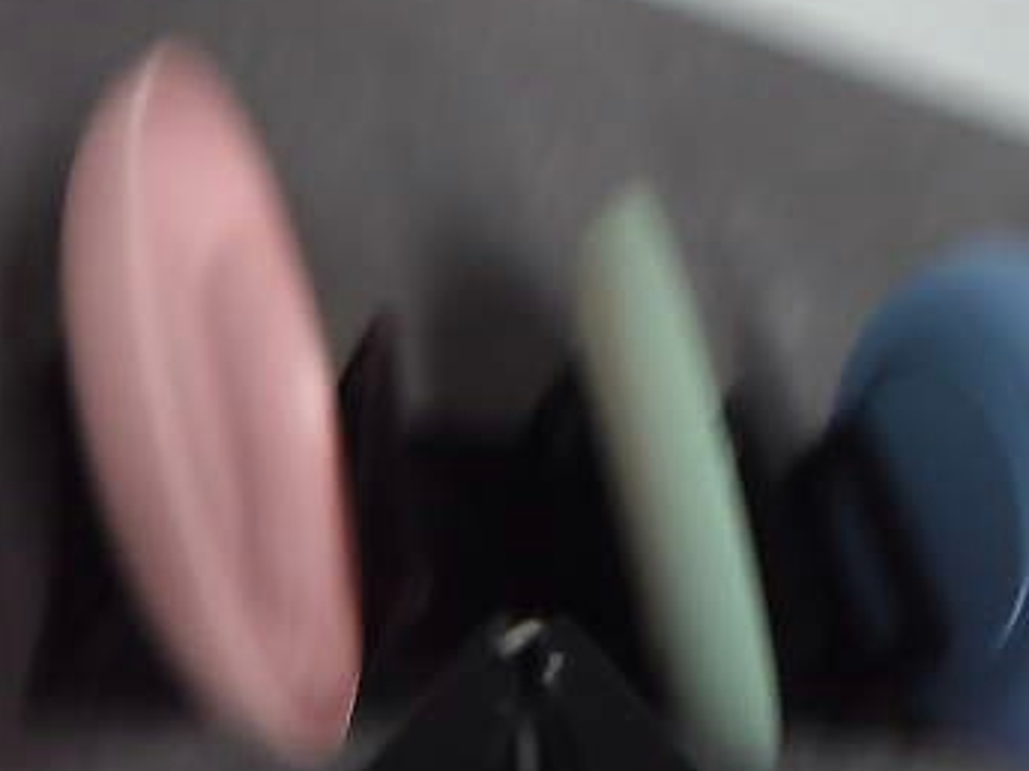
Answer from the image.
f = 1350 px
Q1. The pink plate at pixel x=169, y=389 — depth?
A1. Depth: 28.3 cm.

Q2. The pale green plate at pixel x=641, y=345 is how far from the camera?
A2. It's roughly 38.6 cm from the lens.

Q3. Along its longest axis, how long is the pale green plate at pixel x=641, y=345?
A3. Somewhere around 17.2 cm.

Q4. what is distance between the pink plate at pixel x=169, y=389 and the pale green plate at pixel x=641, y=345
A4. About 14.9 cm apart.

